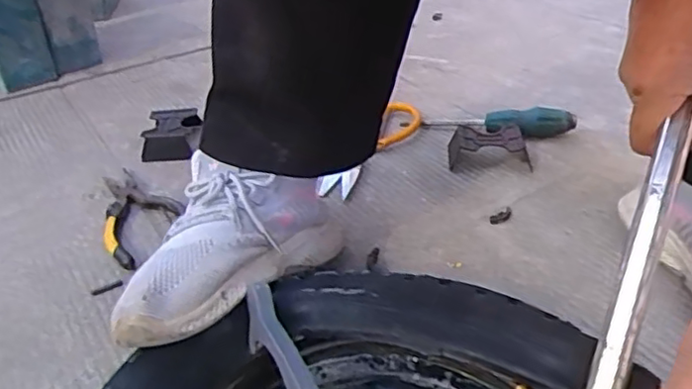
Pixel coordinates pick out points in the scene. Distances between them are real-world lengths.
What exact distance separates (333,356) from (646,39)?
26.2cm

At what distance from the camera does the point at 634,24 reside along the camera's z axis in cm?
37.2

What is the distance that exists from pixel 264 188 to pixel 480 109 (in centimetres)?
40.9

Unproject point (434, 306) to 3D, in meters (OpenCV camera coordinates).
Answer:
(0.054, 0.068, 0.386)

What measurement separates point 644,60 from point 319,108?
0.212 meters

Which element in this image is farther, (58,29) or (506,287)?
(58,29)

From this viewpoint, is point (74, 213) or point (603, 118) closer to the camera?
point (74, 213)

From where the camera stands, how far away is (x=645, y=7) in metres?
0.364

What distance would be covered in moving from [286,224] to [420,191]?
216mm

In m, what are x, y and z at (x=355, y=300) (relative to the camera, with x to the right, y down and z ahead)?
(0.006, 0.064, 0.382)

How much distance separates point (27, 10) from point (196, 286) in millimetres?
670

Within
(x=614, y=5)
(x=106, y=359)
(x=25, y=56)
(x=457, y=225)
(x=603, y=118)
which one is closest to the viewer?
(x=106, y=359)

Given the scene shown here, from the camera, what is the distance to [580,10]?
103.8 centimetres

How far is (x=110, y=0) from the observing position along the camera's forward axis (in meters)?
1.209

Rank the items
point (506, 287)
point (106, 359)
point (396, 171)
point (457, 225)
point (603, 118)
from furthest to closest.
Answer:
point (603, 118)
point (396, 171)
point (457, 225)
point (506, 287)
point (106, 359)

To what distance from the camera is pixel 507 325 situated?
14.57 inches

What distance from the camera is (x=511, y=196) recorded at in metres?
0.606

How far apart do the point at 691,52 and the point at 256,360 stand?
29.8 centimetres

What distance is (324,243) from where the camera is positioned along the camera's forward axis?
0.500 meters

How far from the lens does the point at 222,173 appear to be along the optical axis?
44.1 cm

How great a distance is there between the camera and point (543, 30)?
1.016 metres

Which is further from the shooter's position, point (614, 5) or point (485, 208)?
point (614, 5)

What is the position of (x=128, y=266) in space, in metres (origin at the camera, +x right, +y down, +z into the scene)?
(-0.185, 0.061, 0.532)
